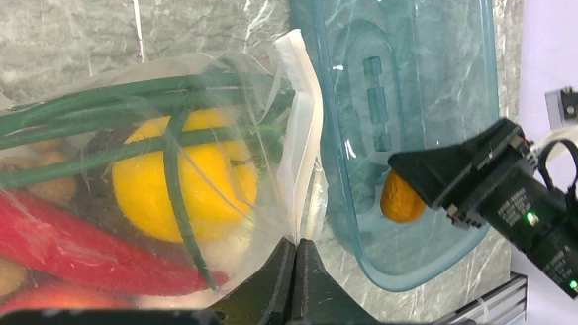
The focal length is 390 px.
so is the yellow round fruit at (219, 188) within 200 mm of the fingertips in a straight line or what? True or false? True.
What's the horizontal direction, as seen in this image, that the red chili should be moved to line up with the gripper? right
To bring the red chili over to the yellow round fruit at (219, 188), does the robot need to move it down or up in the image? up
